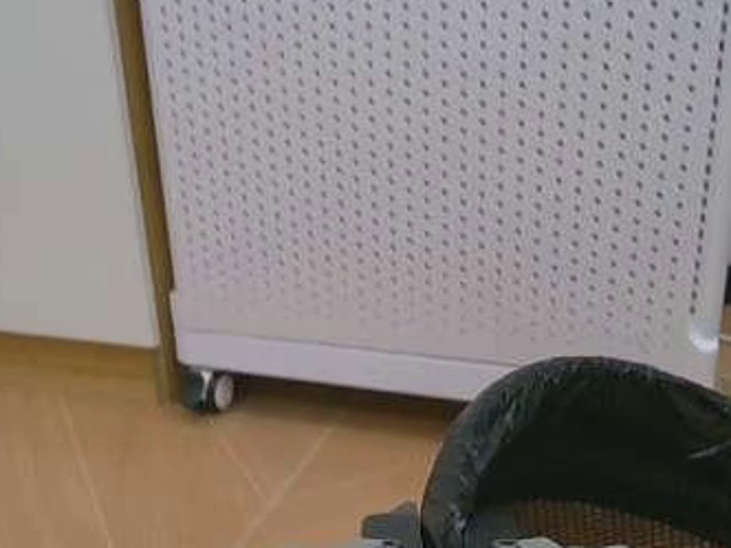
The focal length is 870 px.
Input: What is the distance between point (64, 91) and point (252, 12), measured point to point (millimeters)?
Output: Estimated: 218 millimetres.
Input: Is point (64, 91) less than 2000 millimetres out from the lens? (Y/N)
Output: Y
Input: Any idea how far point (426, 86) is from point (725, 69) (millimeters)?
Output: approx 243 millimetres
